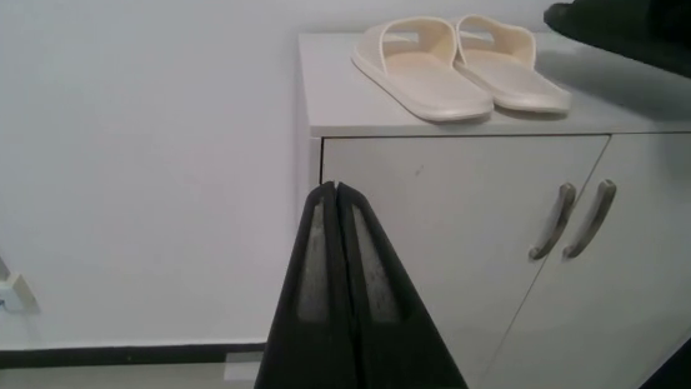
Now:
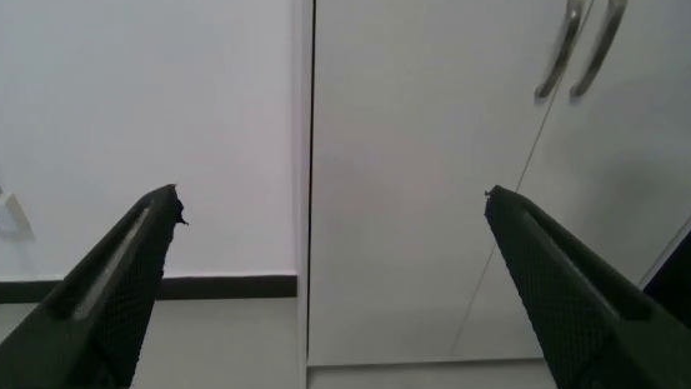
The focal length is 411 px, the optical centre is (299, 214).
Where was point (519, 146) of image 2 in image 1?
[513, 293]
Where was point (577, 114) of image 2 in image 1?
[571, 269]
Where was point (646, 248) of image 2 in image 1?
[633, 360]
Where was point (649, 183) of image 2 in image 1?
[636, 314]
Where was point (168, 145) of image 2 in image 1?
[172, 235]
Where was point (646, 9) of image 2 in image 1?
[635, 192]
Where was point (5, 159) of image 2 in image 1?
[13, 247]
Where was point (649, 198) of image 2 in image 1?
[636, 324]
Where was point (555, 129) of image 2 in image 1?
[548, 279]
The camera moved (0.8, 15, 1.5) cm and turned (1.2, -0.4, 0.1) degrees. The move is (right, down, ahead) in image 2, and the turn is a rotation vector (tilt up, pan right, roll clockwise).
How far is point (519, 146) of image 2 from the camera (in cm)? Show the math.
In image 1: (513, 293)
Lens distortion: small
Corrected for the turn = (513, 293) rotated by (-1.2, 0.4, -0.1) degrees = (518, 302)
Parallax in y = 302 - 146 = 156 px
Pixels from centre = 302 - 214 = 88 px
Depth = (focal length * move down - pixels from centre * move ahead) / parallax = (411 * 15 - 88 * 1.5) / 156 = (6165 - 132) / 156 = 6033 / 156 = 38.7 cm
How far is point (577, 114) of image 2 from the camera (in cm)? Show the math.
In image 1: (571, 269)
Lens distortion: small
Corrected for the turn = (571, 269) rotated by (-1.2, 0.4, -0.1) degrees = (576, 278)
Parallax in y = 278 - 114 = 164 px
Pixels from centre = 278 - 214 = 64 px
Depth = (focal length * move down - pixels from centre * move ahead) / parallax = (411 * 15 - 64 * 1.5) / 164 = (6165 - 96) / 164 = 6069 / 164 = 37.0 cm
